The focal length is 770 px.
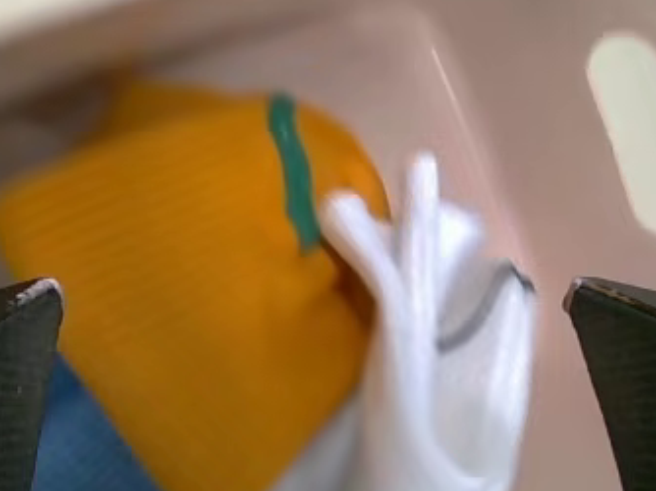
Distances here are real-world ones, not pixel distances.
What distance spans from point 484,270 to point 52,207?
0.12 meters

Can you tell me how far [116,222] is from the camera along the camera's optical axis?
14.6 centimetres

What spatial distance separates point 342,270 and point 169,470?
6.5 cm

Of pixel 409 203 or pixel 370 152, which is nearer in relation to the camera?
pixel 409 203

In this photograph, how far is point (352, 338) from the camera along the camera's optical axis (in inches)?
7.53

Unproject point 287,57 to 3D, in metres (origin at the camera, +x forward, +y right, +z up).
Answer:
(0.250, -0.014, 0.062)

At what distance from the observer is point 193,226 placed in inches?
6.24

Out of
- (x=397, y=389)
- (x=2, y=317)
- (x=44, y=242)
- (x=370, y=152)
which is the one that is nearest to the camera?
(x=2, y=317)

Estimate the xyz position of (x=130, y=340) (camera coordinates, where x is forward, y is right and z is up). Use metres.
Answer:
(0.145, -0.038, -0.018)

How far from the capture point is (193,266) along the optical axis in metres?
0.16

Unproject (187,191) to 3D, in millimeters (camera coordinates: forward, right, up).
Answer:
(159, -30, 11)

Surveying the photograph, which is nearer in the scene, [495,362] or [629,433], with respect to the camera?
[629,433]

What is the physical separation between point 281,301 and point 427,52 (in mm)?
147

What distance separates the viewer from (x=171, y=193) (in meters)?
0.16

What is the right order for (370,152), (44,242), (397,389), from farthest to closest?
(370,152)
(397,389)
(44,242)

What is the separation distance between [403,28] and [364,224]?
0.399ft

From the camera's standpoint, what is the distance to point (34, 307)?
9.0 cm

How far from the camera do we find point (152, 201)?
153 mm

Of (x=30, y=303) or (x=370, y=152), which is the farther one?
(x=370, y=152)

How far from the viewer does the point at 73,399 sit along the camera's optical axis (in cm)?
14.2

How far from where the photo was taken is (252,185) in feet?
0.56
